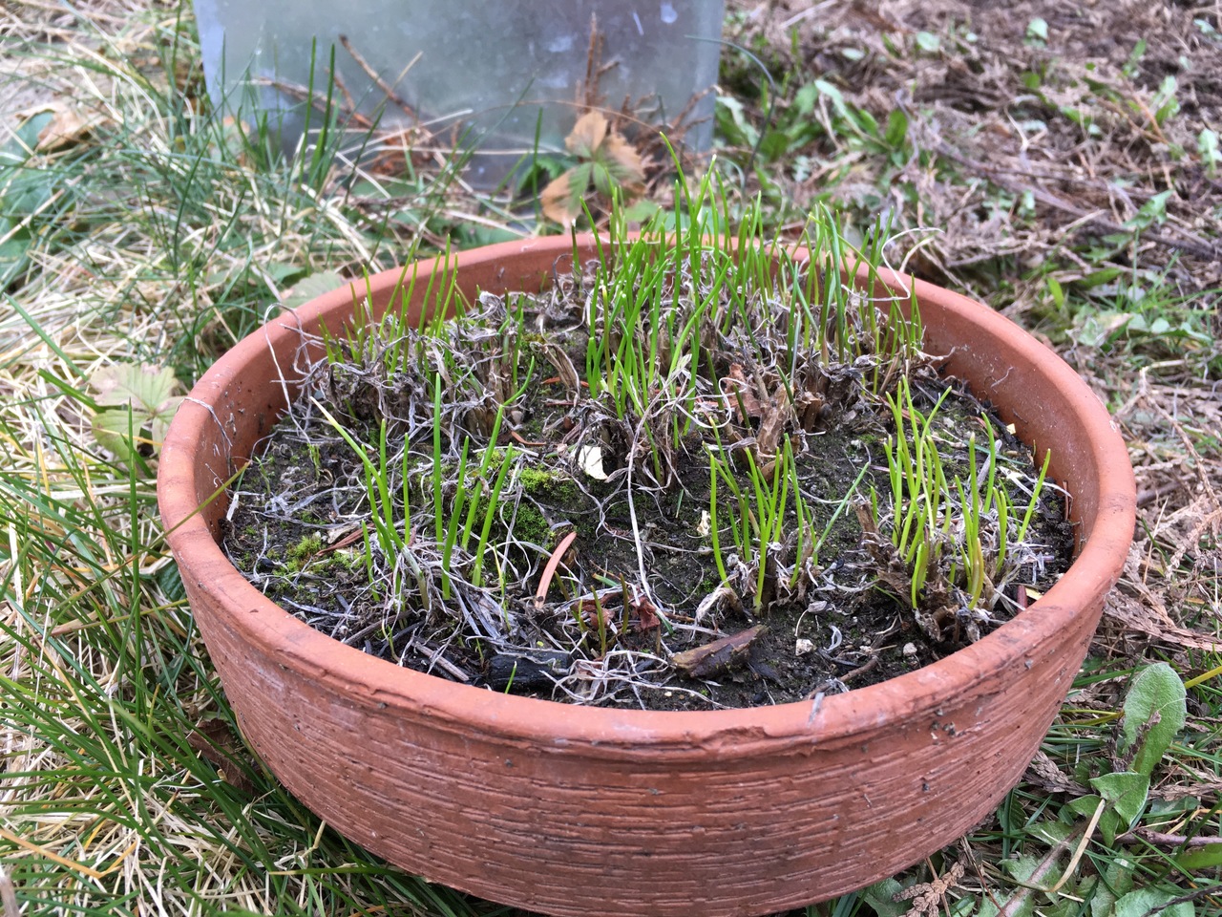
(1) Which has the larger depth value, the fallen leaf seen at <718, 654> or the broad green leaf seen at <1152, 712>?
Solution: the broad green leaf
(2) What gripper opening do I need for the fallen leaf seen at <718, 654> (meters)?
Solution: 0.009 m
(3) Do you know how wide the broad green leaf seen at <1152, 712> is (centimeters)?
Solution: 2.1 cm
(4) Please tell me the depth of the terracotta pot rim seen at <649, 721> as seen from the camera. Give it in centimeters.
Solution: 35.3 cm
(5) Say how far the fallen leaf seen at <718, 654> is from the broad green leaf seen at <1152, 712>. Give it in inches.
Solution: 6.9 in
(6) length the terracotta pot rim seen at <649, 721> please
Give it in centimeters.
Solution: 24.8 cm
